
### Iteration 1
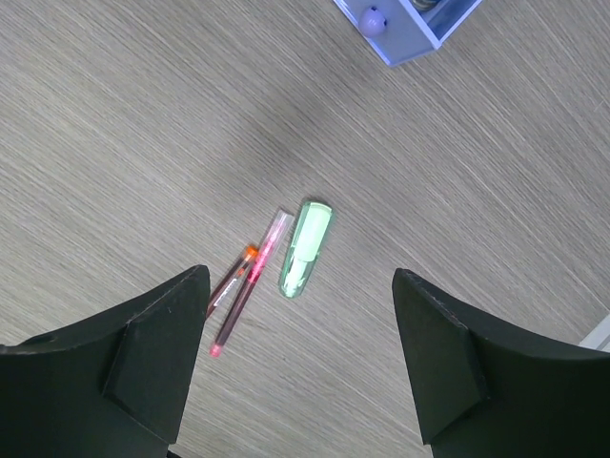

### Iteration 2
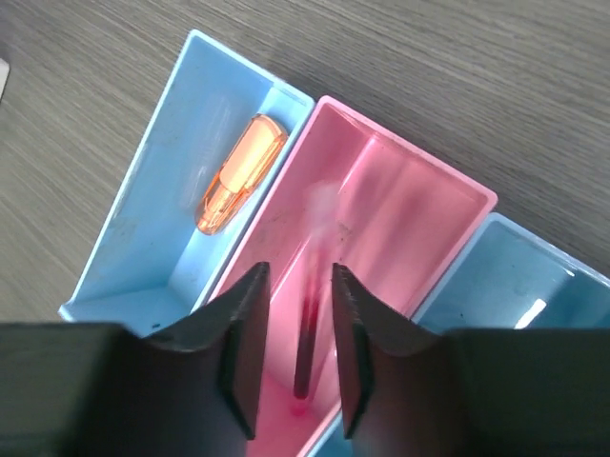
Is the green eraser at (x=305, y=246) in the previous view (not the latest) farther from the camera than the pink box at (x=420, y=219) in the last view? Yep
